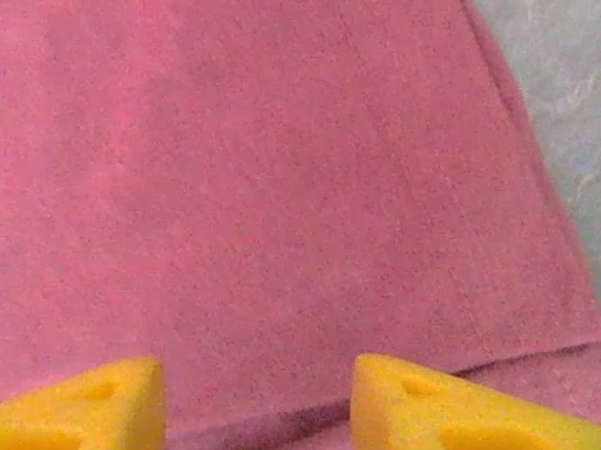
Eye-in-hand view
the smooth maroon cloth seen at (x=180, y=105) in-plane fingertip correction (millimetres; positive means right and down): (-16, -21)
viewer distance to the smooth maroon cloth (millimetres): 133
